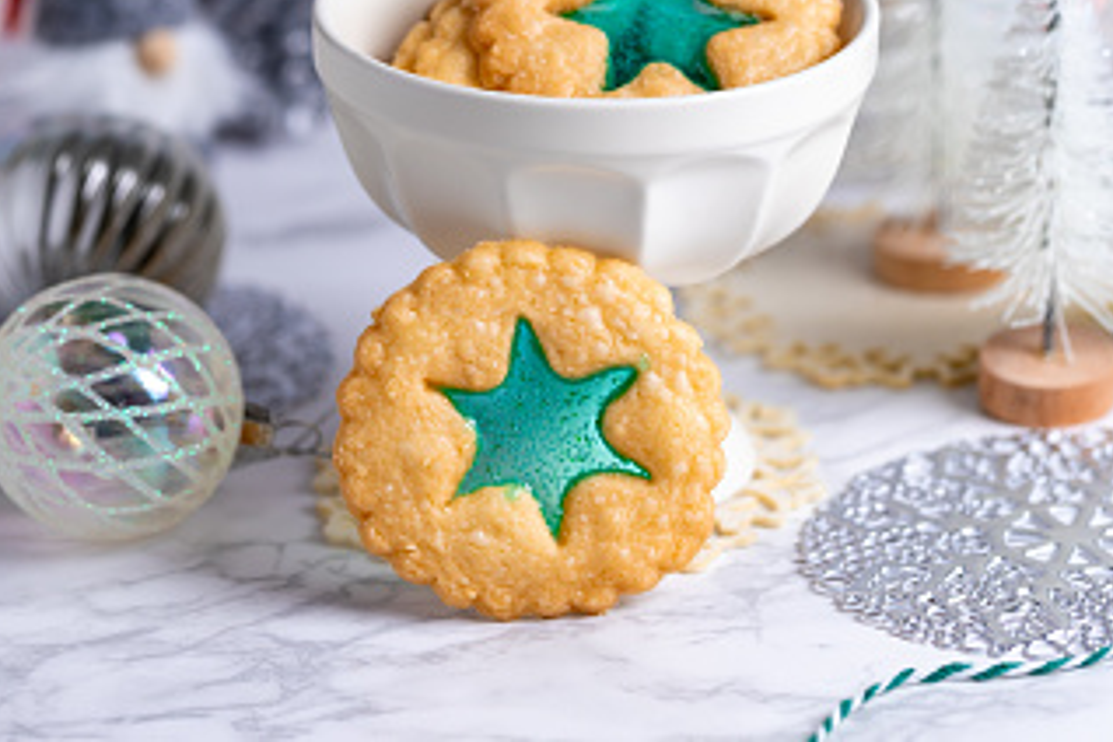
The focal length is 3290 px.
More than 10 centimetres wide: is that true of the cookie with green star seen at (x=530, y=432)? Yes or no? No
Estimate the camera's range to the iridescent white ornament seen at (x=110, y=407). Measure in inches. Around 25.9 inches
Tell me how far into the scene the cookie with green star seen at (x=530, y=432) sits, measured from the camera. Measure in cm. Around 64.3 centimetres
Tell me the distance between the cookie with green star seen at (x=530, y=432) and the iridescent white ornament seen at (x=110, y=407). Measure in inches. Around 3.4 inches
